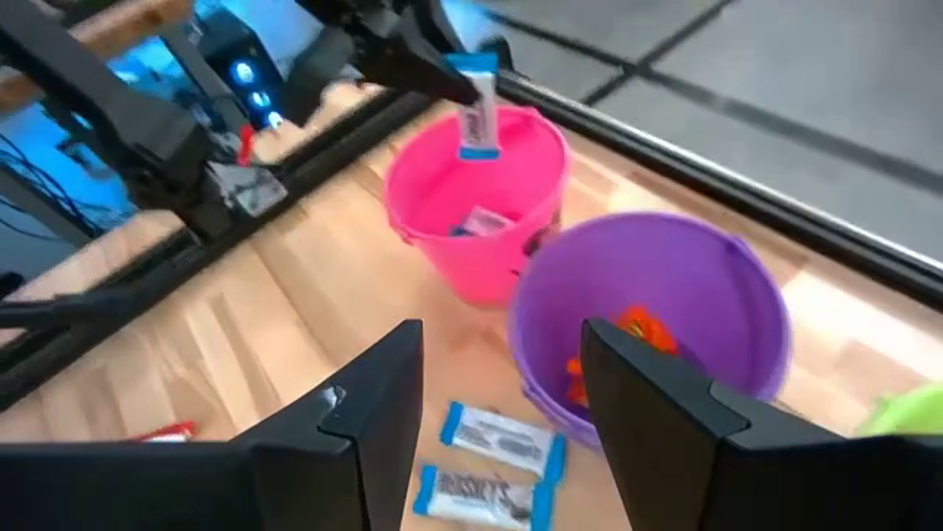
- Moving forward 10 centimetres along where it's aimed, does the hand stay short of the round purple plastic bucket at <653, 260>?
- yes
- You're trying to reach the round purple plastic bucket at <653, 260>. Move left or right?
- right
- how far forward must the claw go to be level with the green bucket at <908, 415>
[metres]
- 0.076 metres
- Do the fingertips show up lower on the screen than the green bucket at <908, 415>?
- no
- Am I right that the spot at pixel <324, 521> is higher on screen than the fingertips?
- no
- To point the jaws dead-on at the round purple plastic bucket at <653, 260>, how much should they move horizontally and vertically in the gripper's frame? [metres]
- 0.114 metres right, then 0.056 metres down
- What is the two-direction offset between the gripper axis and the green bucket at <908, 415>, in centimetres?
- 18.2 centimetres right, then 7.9 centimetres down
